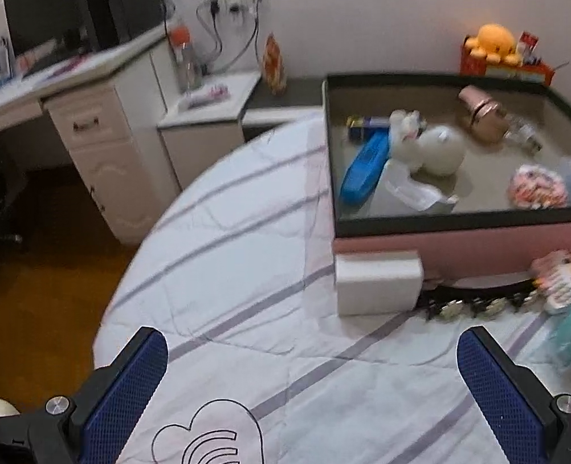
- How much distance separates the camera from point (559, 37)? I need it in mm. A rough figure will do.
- 932 mm
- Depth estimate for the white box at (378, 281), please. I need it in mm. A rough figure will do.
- 186 mm
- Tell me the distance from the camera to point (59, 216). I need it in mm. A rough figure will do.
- 1574 mm
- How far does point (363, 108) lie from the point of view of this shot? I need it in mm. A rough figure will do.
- 364 mm
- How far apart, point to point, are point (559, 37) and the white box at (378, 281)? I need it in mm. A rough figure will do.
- 1525 mm
